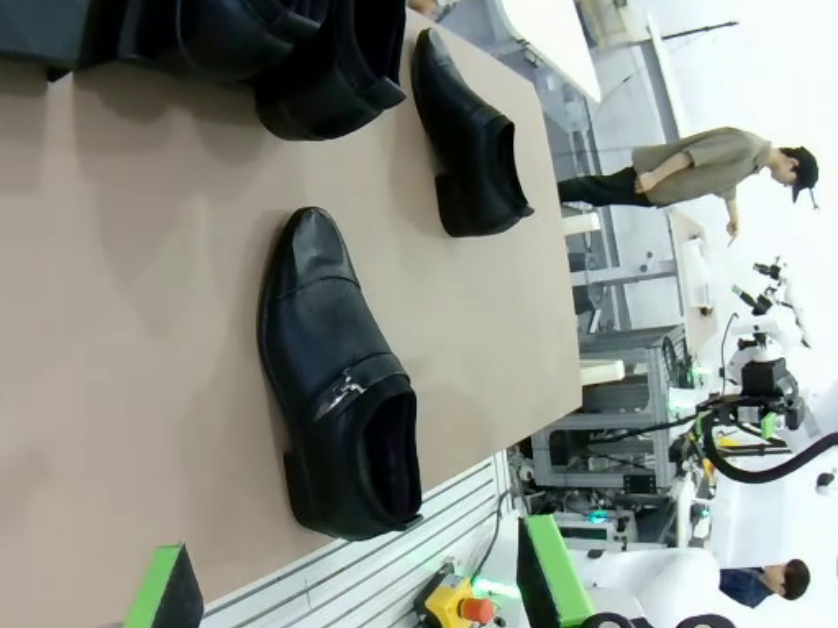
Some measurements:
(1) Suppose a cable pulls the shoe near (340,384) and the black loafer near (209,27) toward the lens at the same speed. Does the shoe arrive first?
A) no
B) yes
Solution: A
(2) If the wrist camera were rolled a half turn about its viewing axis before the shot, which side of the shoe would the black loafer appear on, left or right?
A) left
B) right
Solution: B
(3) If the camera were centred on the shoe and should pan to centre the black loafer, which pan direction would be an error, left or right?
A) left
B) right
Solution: B
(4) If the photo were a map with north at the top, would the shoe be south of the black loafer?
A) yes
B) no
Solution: A
